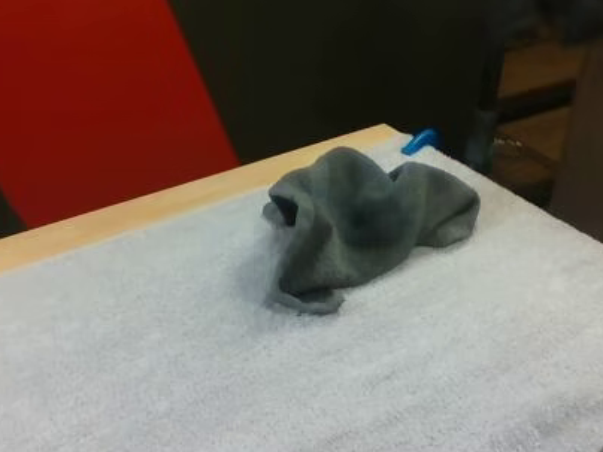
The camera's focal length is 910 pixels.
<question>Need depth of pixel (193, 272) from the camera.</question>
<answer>approximately 28.6 inches</answer>
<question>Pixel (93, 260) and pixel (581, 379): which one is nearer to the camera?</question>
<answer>pixel (581, 379)</answer>
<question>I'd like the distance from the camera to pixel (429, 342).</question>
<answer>approximately 26.0 inches</answer>
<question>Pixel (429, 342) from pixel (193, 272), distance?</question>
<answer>approximately 7.7 inches</answer>
